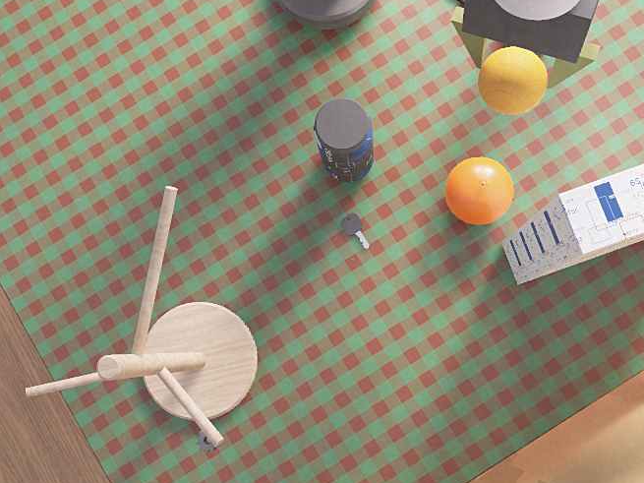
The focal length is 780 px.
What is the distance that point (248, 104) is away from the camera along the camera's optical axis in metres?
0.973

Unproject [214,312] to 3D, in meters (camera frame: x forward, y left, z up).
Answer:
(0.928, 0.127, -0.084)

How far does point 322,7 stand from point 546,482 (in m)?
0.609

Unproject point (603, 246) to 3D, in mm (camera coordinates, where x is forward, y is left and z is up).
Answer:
(617, -222, -4)

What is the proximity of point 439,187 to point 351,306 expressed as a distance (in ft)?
0.584

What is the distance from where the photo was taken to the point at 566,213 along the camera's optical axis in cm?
62.3

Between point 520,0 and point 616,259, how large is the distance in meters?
0.440

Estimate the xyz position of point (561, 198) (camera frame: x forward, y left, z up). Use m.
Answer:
(0.625, -0.192, 0.035)

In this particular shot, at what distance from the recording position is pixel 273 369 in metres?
0.928

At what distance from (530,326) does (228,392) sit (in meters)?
0.360

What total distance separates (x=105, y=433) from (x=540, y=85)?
0.628m

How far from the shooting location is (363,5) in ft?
3.103

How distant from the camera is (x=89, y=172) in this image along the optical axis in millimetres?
977

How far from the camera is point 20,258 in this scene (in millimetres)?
970

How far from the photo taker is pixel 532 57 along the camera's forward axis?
2.315ft

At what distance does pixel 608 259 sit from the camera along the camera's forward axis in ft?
2.999

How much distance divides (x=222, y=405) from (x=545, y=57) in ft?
1.867

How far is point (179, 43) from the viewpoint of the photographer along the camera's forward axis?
3.251ft
